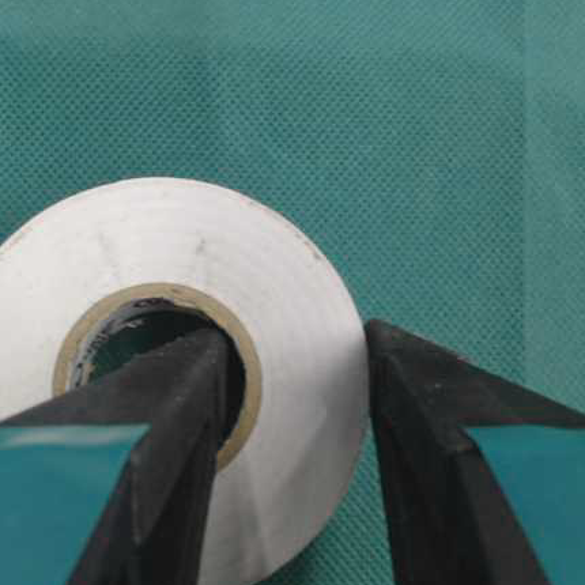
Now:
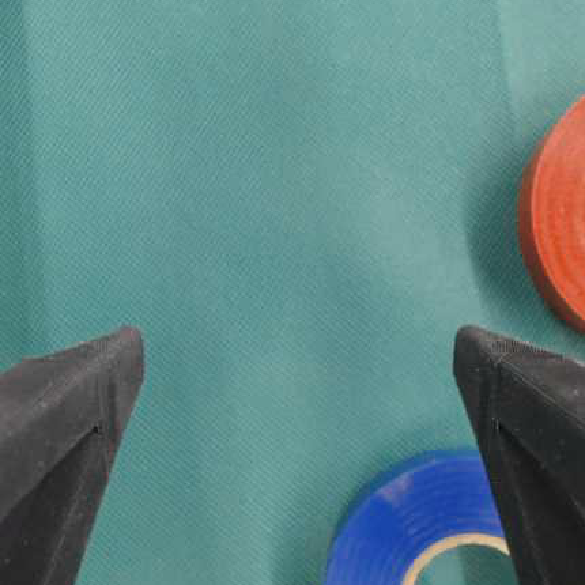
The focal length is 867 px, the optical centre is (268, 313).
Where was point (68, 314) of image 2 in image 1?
out of view
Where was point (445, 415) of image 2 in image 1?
out of view
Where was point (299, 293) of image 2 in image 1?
out of view
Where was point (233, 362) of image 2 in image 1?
out of view
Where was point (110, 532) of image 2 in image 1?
out of view
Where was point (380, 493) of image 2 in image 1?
out of view
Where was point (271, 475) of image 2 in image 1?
out of view
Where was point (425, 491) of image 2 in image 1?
out of view
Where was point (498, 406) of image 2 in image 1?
on the gripper
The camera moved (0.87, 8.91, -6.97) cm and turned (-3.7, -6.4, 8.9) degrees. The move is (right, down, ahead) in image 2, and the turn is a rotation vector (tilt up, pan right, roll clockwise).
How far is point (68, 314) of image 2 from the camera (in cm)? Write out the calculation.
In image 1: out of view, so can't triangulate
Estimated depth ≈ 23.7 cm
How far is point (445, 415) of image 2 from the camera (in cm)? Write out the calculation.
In image 1: out of view, so can't triangulate
Estimated depth ≈ 23.1 cm
